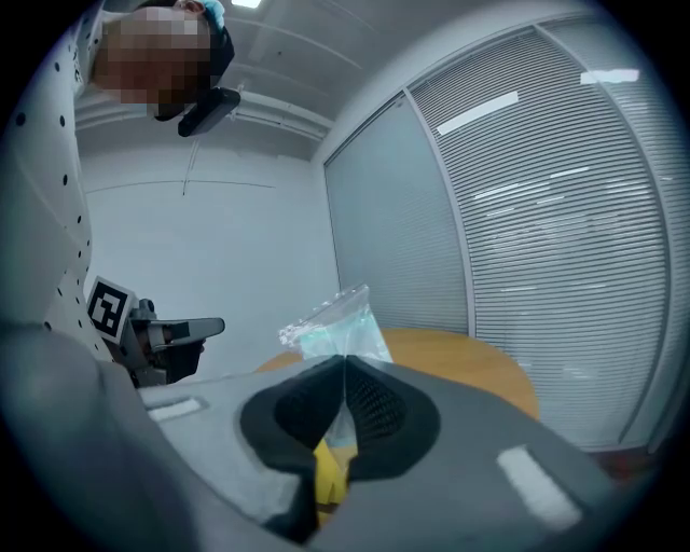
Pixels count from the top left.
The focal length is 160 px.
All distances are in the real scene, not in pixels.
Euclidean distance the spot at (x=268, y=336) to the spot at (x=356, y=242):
42 inches
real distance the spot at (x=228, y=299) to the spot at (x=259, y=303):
10 inches
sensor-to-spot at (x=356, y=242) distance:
48 inches
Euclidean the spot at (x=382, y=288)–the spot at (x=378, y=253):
9 inches
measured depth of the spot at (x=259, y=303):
48 inches
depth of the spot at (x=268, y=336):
49 inches
